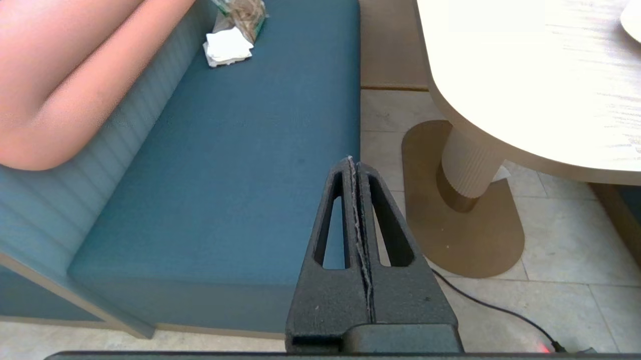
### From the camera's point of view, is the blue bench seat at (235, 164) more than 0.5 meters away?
Yes.

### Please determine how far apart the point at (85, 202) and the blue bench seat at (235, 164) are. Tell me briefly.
Roughly 0.29 meters in a straight line.

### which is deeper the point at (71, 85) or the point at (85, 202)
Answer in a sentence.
I'd go with the point at (85, 202).

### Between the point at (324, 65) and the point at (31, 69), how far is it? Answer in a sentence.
I get 0.68 meters.

